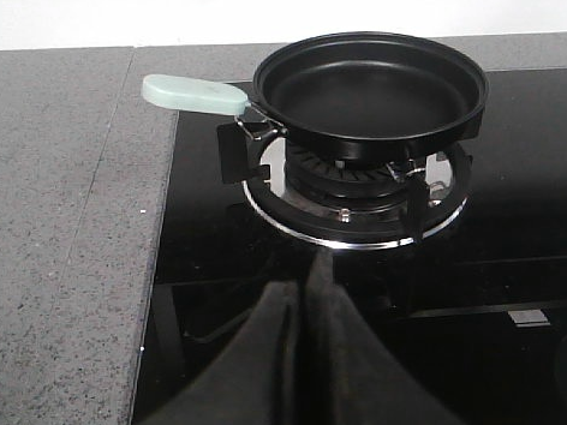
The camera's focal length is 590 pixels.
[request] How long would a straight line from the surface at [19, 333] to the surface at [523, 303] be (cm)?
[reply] Close to 30.5 cm.
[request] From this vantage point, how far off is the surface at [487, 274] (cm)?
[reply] Estimated at 38.3 cm.
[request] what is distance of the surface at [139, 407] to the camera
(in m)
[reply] The camera is 0.318 m from the surface at [139, 407].
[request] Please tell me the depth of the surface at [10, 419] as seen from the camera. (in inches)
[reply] Close to 12.6 in.
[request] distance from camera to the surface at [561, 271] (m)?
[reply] It's about 0.383 m away.
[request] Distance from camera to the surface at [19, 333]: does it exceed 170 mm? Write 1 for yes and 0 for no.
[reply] 1
